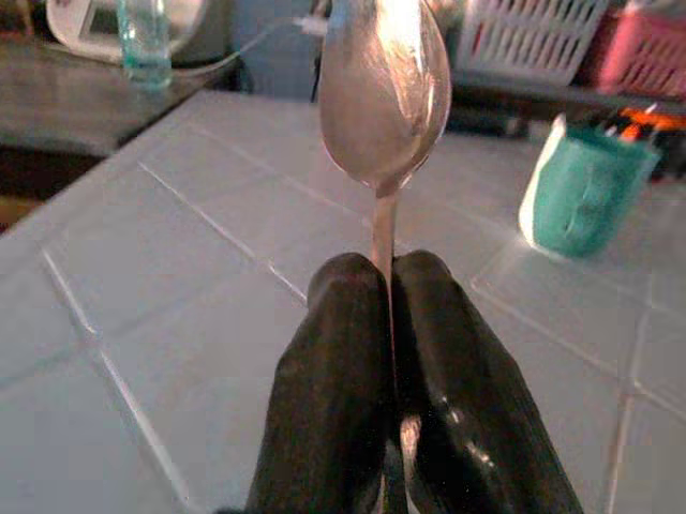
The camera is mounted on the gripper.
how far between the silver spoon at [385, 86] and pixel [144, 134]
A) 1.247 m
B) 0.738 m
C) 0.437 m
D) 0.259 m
C
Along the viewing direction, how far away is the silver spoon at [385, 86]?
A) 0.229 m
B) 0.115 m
B
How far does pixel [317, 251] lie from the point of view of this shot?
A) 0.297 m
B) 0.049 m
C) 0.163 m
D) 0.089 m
A
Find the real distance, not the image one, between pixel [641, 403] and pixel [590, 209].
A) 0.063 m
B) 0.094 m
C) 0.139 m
C
